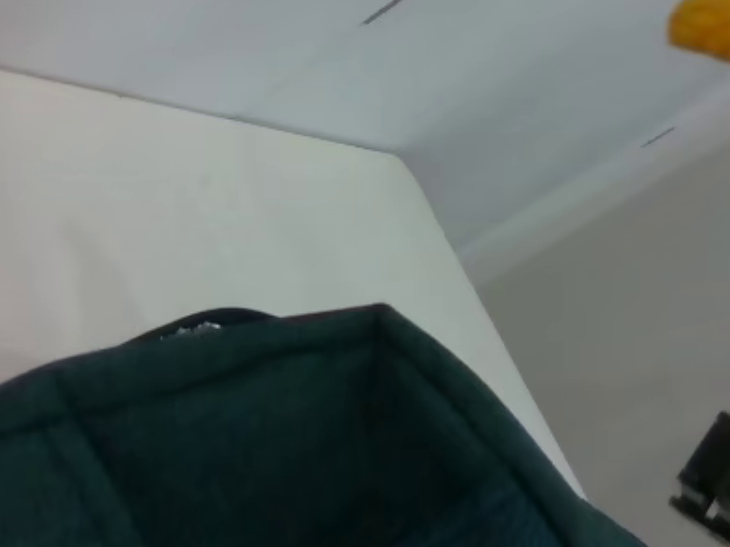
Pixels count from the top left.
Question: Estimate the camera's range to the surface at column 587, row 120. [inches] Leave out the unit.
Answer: 41.1

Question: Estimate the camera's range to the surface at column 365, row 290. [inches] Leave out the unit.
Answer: 28.7

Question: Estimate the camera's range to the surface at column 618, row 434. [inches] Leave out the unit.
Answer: 59.4

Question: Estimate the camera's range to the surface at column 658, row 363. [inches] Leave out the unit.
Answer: 58.3

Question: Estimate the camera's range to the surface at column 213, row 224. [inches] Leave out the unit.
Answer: 24.0

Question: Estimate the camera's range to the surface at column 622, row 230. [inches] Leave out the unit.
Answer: 58.4

